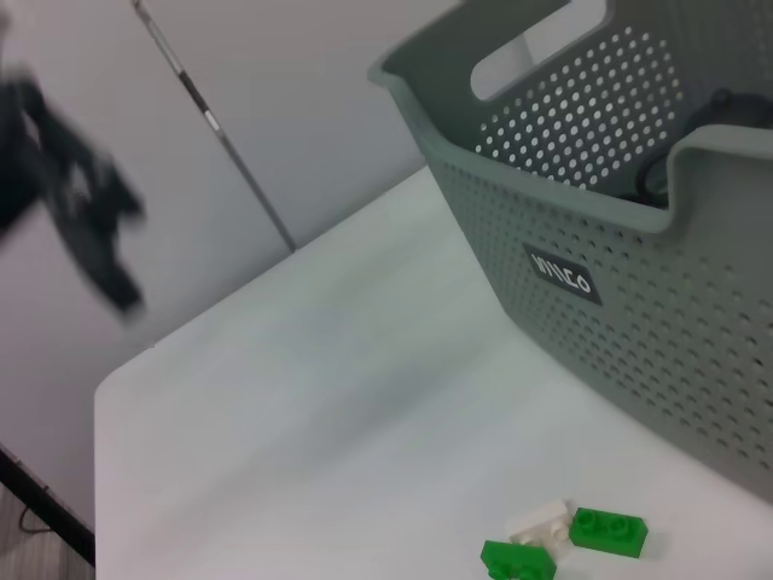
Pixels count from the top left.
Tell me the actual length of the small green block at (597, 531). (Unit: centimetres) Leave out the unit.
3.2

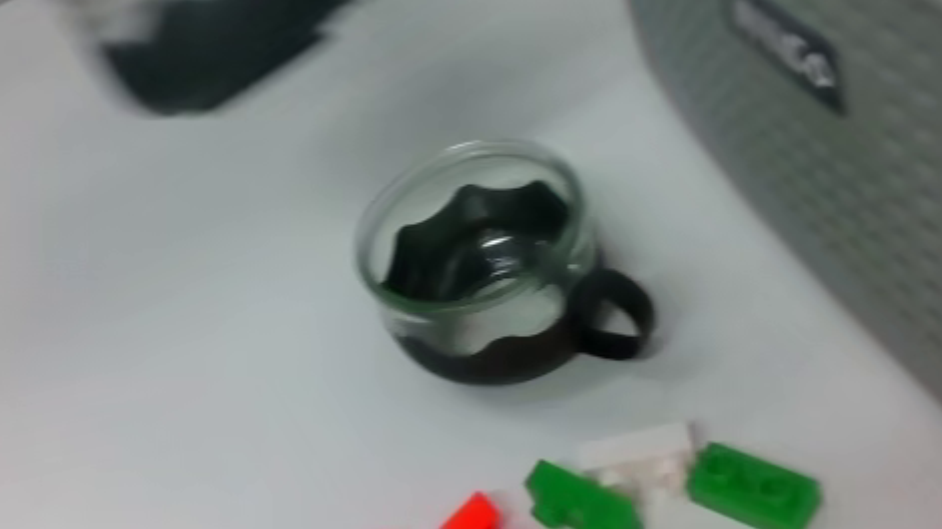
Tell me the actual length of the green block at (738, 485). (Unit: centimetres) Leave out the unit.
3.3

